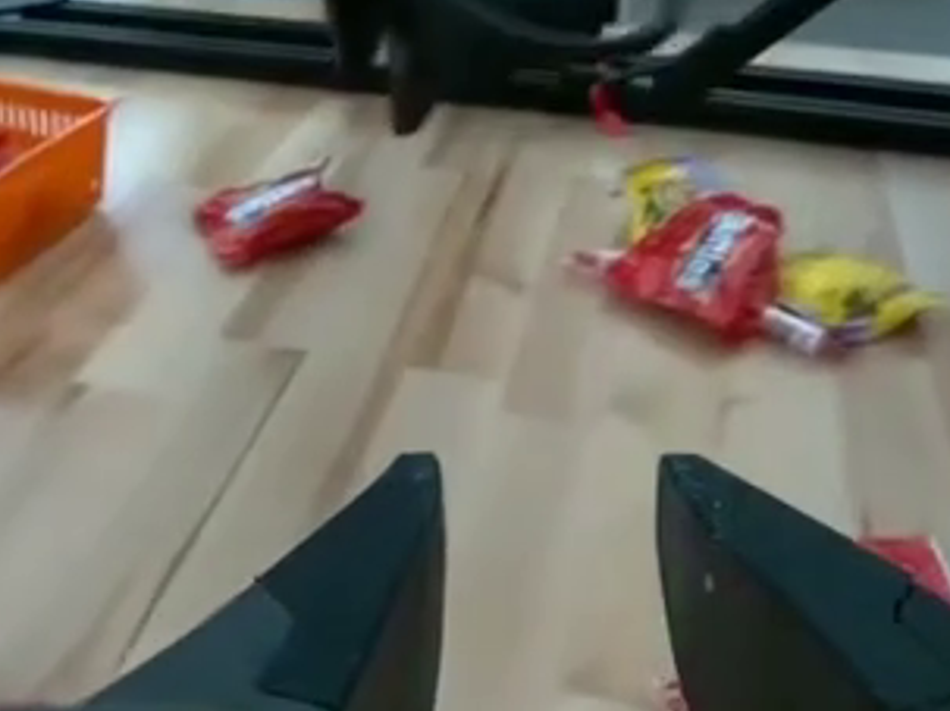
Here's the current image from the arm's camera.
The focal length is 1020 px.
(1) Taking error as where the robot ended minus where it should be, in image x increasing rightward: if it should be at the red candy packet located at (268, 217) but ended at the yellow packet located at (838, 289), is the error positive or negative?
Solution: Positive.
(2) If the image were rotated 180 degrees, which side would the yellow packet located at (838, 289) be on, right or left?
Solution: Left.
